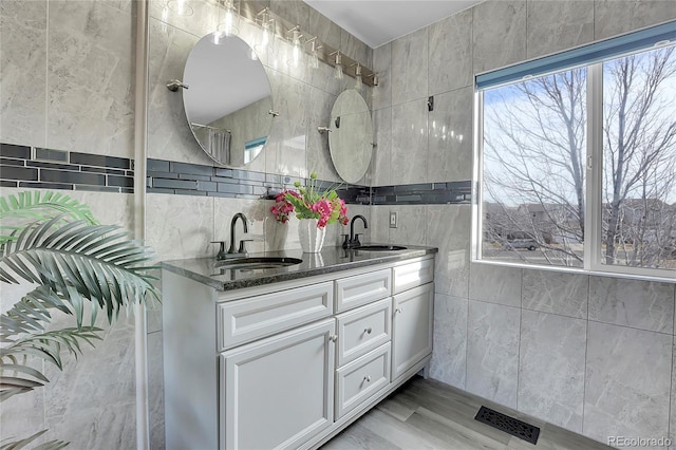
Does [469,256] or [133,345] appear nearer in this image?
[133,345]

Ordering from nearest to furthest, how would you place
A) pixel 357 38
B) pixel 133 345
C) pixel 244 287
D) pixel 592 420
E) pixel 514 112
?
pixel 244 287
pixel 133 345
pixel 592 420
pixel 514 112
pixel 357 38

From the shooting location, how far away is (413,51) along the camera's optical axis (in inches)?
91.1

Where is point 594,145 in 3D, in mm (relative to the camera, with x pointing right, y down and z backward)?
(1350, -420, -1662)

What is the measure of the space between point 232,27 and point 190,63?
14.3 inches

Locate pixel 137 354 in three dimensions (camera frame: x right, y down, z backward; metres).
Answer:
(-0.87, 0.56, -1.37)

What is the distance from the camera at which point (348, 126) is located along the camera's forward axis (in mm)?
2348

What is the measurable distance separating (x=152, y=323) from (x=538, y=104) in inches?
93.8

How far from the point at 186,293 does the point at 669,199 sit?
87.5 inches

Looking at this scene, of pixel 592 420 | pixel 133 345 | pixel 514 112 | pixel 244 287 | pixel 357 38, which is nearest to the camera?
pixel 244 287

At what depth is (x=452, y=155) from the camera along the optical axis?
2.13 m

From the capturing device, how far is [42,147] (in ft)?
3.86

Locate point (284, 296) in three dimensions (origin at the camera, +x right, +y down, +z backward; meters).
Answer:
(-0.21, 0.28, -1.25)

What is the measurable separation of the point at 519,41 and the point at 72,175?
93.4 inches

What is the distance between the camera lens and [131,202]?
1.37m

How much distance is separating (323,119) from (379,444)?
1.95m

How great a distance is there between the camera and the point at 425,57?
2252 mm

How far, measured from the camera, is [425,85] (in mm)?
2258

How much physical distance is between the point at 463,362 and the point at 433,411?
0.39 metres

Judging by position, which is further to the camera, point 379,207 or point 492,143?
point 379,207

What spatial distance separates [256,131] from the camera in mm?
1751

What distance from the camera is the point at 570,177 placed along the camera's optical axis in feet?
5.75

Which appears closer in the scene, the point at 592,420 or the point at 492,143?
the point at 592,420
